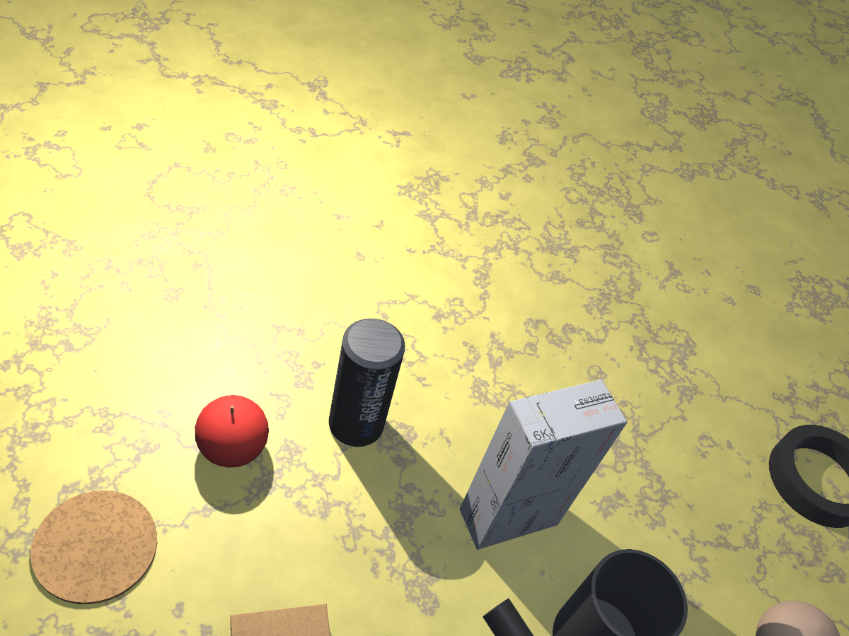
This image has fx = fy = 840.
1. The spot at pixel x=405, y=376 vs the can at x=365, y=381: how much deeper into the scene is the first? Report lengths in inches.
Estimated 5.8 inches.
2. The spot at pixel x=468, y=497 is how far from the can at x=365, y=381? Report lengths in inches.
~5.6 inches
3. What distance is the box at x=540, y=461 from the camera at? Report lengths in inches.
About 25.1 inches from the camera.
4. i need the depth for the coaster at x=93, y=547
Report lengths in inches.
26.9 inches or so.
